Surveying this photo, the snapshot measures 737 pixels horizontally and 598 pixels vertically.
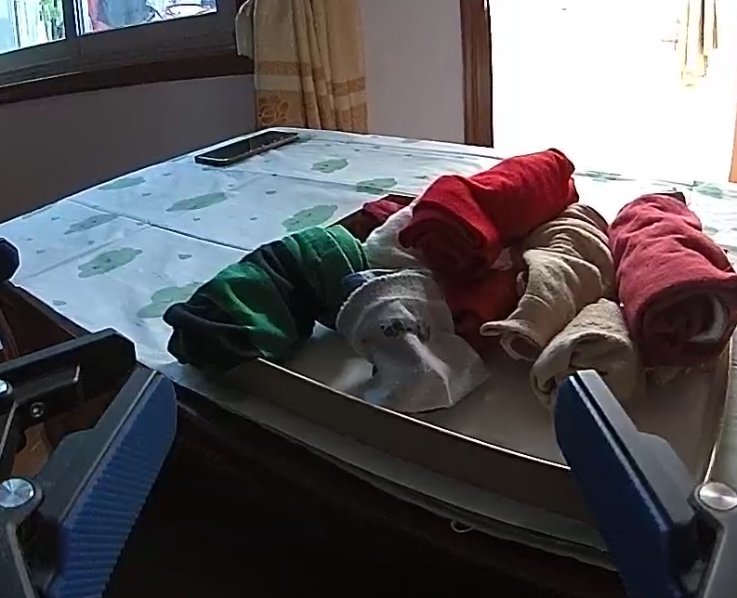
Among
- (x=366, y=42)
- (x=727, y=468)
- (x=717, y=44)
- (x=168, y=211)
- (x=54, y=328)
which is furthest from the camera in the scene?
(x=717, y=44)

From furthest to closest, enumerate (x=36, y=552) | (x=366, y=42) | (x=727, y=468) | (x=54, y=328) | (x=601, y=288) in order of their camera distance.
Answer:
1. (x=366, y=42)
2. (x=54, y=328)
3. (x=601, y=288)
4. (x=727, y=468)
5. (x=36, y=552)

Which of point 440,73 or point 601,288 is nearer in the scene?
point 601,288

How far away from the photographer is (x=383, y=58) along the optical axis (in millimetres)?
1304

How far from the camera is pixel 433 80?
1.324m

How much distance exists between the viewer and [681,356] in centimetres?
25.0

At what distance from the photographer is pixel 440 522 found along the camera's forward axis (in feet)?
0.758

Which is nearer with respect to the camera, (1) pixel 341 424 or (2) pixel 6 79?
(1) pixel 341 424

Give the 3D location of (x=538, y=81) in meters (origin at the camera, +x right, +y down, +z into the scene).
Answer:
(0.862, -1.074, 2.629)

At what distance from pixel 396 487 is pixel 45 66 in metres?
1.726

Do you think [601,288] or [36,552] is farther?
[601,288]

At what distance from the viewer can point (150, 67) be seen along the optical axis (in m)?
1.325

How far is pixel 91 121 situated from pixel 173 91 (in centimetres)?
29.3

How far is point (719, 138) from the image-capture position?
8.121 ft

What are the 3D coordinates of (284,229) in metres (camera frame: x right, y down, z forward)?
(-0.084, -0.069, 0.569)

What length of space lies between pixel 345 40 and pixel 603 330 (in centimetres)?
119.4

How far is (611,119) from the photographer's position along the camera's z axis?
103.58 inches

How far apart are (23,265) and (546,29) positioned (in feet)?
8.795

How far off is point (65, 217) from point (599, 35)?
8.775 ft

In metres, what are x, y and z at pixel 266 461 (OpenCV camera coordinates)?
(-0.050, 0.082, 0.276)

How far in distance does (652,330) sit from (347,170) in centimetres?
54.1

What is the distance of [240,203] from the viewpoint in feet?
2.085

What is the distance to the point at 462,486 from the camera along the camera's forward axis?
0.776 feet
